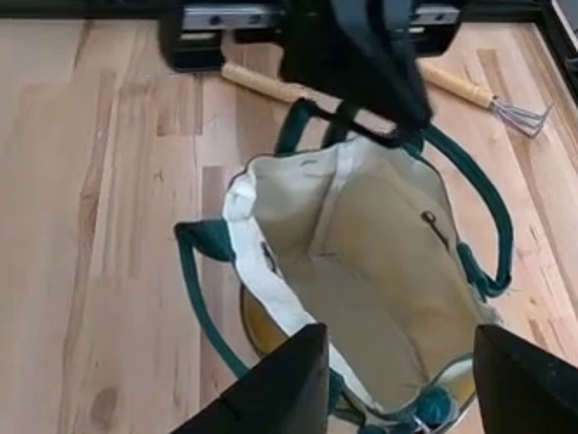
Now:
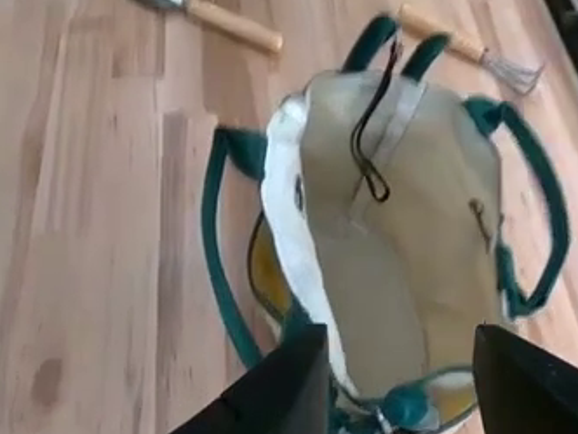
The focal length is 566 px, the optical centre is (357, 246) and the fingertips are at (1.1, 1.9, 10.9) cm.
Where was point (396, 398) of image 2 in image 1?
[426, 401]
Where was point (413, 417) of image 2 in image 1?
[442, 414]
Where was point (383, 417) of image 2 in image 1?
[421, 421]
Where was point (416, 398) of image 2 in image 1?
[440, 396]
